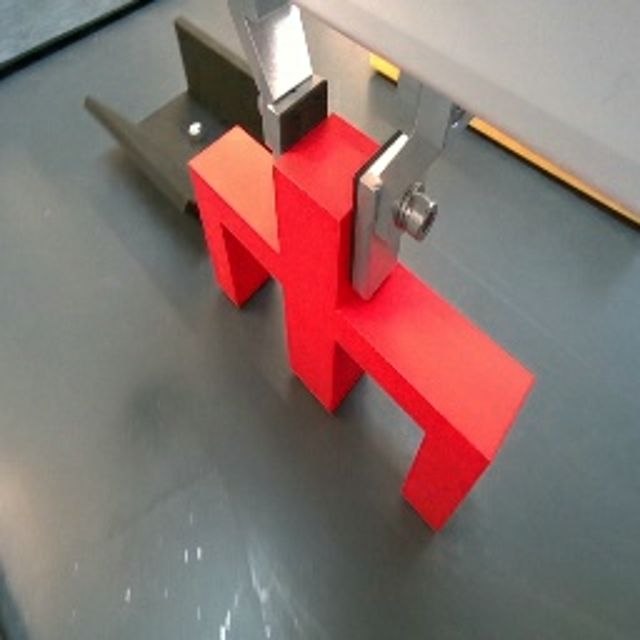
Which one is closer up, the spot at pixel (43, 133) or the spot at pixel (236, 391)?
the spot at pixel (236, 391)
Which one is closer up, the spot at pixel (498, 76) or the spot at pixel (218, 211)?
the spot at pixel (498, 76)
Which one is closer up, the spot at pixel (38, 393) or the spot at pixel (381, 303)?
the spot at pixel (381, 303)
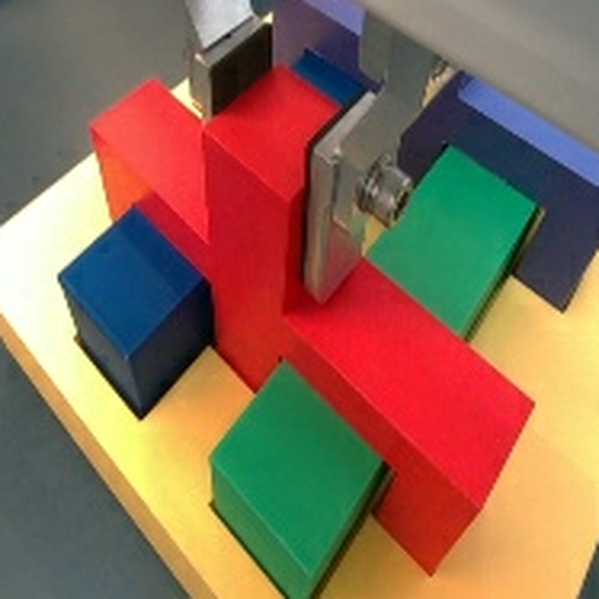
Which one is closer up, the spot at pixel (385, 398) or the spot at pixel (526, 164)?
the spot at pixel (385, 398)
Which one is closer up, the spot at pixel (337, 280) or the spot at pixel (216, 325)?
the spot at pixel (337, 280)
Which one is closer up, the spot at pixel (414, 84) or the spot at pixel (213, 411)?
the spot at pixel (414, 84)
